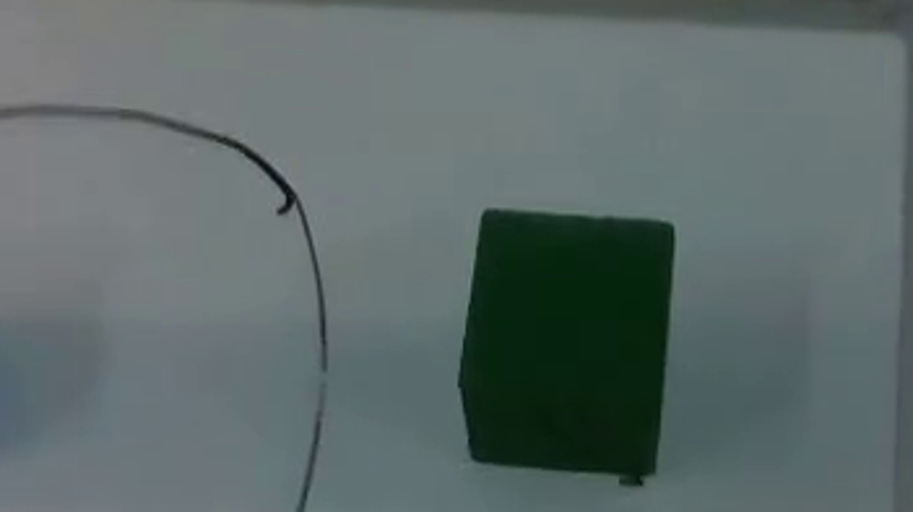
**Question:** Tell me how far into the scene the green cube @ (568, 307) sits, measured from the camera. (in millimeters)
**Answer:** Its depth is about 381 millimeters.

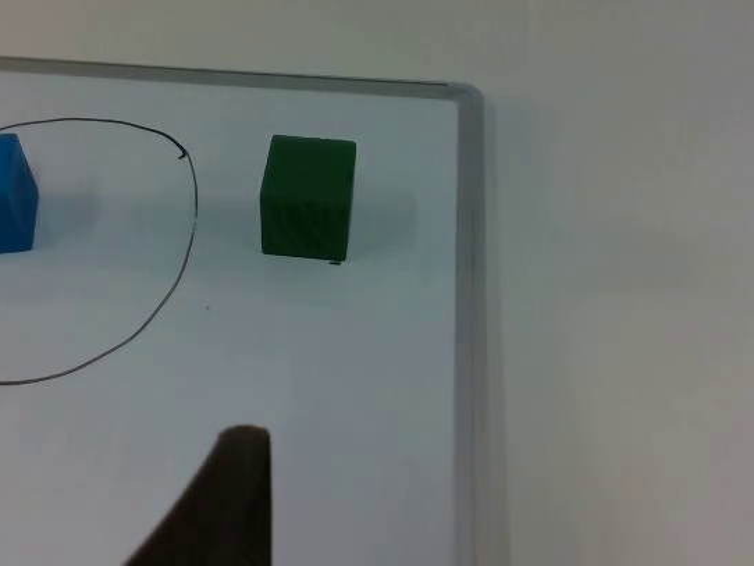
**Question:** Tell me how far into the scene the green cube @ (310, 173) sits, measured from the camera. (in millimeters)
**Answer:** Its depth is about 460 millimeters.

